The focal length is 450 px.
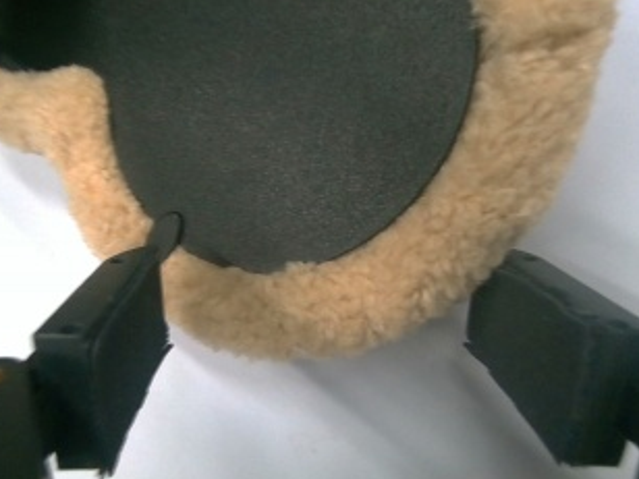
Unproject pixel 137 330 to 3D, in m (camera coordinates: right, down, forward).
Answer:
(-0.031, 0.016, 0.075)

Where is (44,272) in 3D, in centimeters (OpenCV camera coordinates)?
(-9.5, 1.2, 14.7)

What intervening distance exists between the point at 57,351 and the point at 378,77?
7.3cm

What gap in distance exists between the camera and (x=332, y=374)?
12.2 centimetres

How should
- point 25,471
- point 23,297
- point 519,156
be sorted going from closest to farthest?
point 25,471
point 519,156
point 23,297

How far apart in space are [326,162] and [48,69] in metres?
0.086

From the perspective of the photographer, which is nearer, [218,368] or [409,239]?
[409,239]

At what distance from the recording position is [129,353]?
0.071 meters

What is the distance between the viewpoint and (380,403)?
0.119 metres

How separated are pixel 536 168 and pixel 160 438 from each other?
11.9 centimetres

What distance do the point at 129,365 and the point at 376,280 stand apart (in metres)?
0.045

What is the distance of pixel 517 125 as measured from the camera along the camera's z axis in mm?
78

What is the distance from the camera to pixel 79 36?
11.3 cm

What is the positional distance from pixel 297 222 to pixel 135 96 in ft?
0.173

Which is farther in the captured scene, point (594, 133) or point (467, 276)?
point (594, 133)

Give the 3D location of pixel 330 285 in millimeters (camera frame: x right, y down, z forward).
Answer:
(2, 9, 87)

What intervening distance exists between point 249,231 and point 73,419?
0.049 m

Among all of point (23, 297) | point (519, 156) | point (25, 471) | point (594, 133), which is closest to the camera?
point (25, 471)

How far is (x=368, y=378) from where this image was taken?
0.120m

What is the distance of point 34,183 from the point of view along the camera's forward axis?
15.5 cm

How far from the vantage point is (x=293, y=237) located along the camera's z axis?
3.66 inches

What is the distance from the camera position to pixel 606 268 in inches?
4.49

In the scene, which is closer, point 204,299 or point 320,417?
point 204,299
